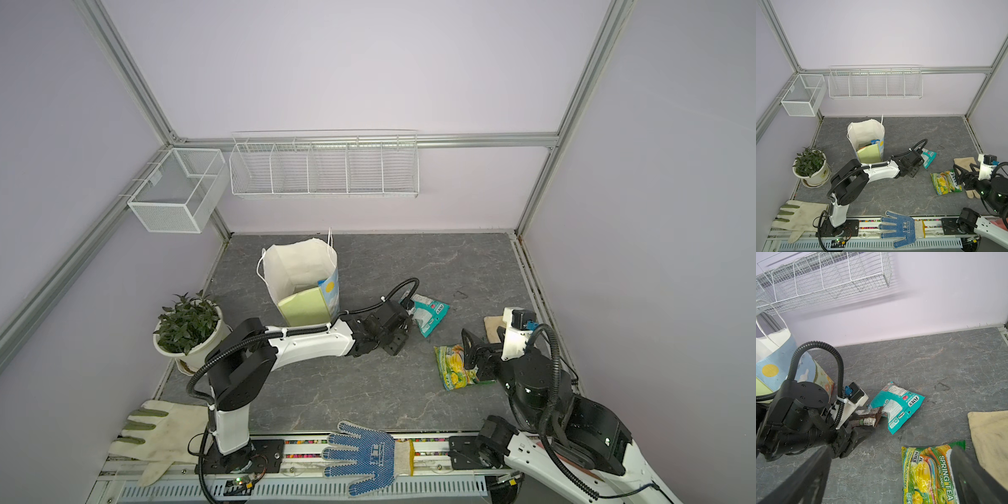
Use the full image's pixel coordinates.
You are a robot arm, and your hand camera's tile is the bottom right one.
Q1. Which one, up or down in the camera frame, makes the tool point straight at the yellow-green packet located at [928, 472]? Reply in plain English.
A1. Down.

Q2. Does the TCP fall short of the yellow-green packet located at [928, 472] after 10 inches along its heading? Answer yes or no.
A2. No

